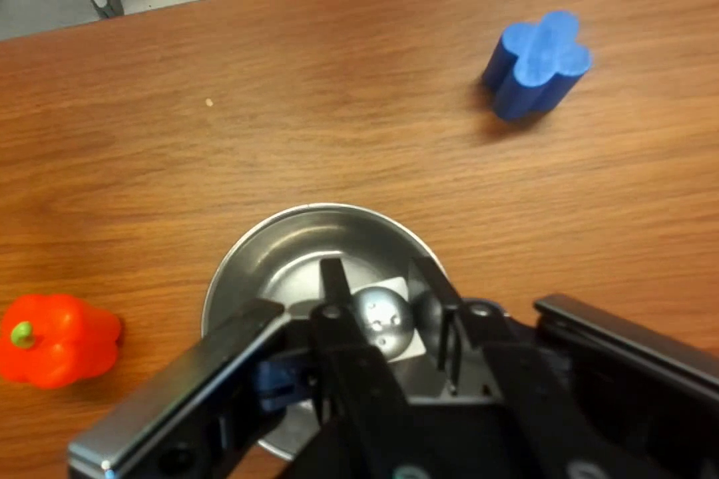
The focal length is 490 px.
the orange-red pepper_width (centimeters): 6.1
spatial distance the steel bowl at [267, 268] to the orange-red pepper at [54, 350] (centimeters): 11.4
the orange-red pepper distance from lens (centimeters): 23.9
